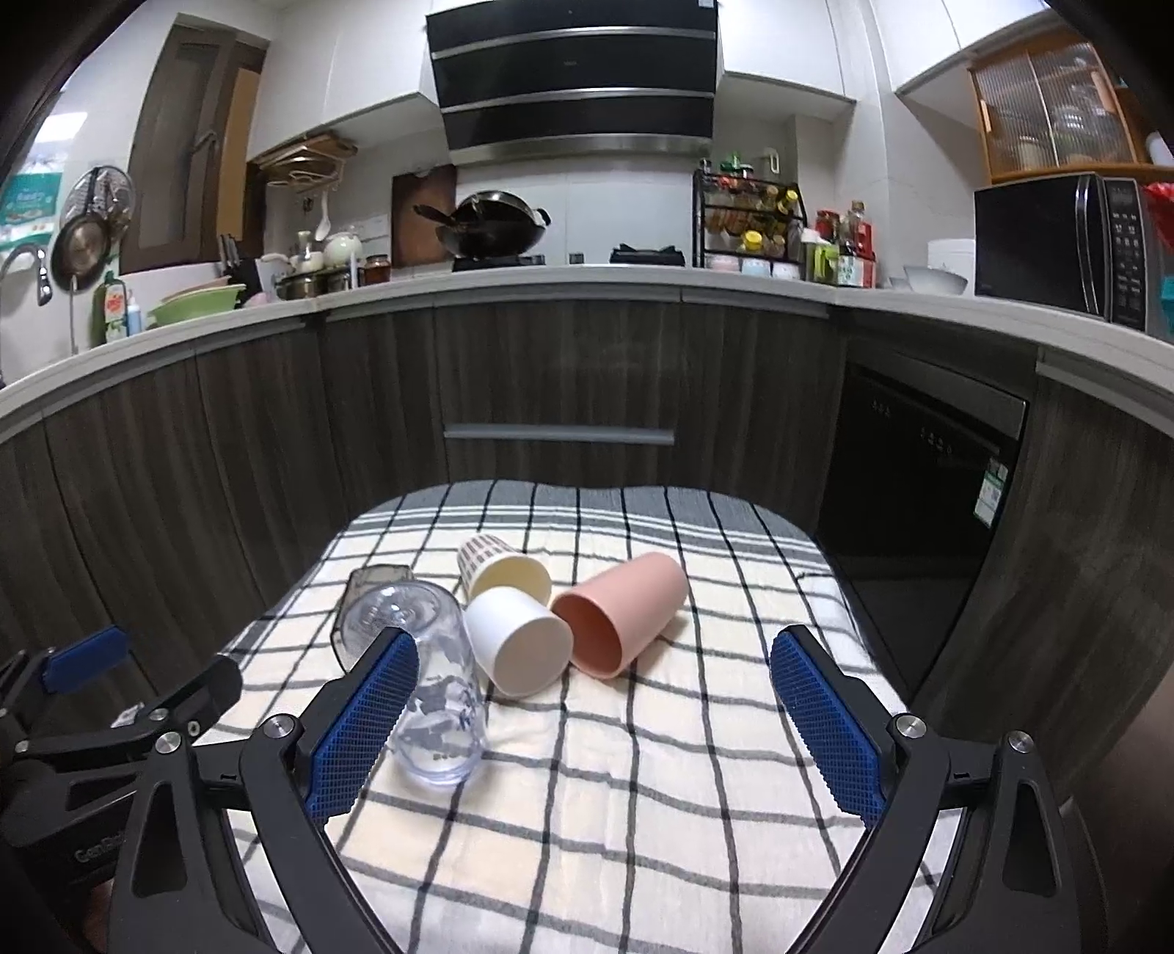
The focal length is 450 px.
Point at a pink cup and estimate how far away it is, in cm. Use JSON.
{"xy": [613, 614], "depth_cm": 30.2}
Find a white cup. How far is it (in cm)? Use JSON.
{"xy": [519, 641], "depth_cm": 29.1}
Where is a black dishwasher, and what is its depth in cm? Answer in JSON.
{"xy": [927, 442], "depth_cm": 59.4}
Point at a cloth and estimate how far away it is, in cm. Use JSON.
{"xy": [658, 809], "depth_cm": 22.7}
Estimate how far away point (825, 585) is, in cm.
43.0
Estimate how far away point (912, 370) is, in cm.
62.5
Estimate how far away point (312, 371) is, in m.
1.032
